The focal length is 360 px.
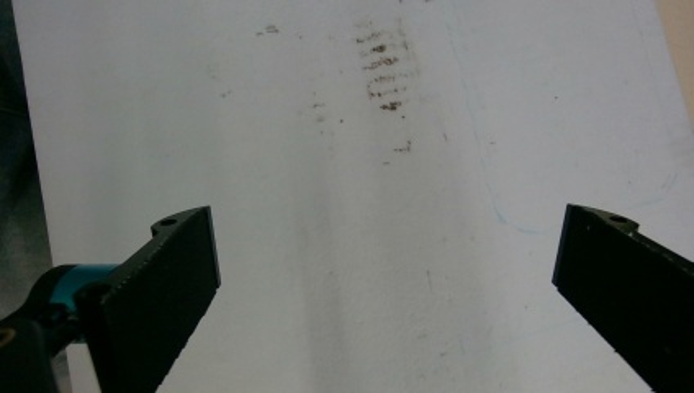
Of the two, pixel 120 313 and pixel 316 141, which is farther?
pixel 316 141

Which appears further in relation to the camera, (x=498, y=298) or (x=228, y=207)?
(x=498, y=298)

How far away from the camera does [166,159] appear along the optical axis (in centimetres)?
23.7

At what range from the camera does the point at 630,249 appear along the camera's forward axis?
7.3 centimetres

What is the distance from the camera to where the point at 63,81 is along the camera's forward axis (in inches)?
9.13

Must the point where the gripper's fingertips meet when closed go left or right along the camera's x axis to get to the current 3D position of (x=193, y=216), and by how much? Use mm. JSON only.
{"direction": "left", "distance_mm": 46}

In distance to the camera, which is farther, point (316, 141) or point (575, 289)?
point (316, 141)

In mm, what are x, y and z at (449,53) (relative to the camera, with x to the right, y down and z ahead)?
(81, -112, 278)

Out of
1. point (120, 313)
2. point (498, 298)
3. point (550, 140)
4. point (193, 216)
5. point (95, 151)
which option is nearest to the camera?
point (120, 313)

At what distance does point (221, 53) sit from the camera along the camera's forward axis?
0.250 metres

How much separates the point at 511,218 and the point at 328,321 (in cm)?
15.8

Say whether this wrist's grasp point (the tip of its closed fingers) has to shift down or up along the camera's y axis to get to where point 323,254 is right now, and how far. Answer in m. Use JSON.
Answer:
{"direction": "down", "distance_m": 0.034}

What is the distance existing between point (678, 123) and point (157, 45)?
427mm

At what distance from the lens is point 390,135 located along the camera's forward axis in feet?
0.863

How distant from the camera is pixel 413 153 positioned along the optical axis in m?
0.265

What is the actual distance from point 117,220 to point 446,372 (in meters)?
0.246

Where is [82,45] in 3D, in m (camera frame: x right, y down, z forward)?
(-0.176, -0.101, 0.236)

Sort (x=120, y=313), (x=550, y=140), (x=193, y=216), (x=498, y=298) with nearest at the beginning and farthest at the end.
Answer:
(x=120, y=313), (x=193, y=216), (x=498, y=298), (x=550, y=140)

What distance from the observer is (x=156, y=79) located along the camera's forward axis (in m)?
0.241

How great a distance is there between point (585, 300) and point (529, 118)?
23.5 centimetres

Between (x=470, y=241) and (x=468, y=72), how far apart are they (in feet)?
0.432

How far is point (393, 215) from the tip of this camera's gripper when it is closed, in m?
0.147

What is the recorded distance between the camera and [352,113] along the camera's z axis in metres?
0.260

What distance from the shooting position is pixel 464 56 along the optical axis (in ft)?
0.918

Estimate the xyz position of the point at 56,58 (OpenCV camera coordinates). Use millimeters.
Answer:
(-191, -91, 233)

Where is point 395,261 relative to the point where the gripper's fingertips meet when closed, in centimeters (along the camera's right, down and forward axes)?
(2.6, 4.0, 14.1)

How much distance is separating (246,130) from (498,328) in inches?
9.12
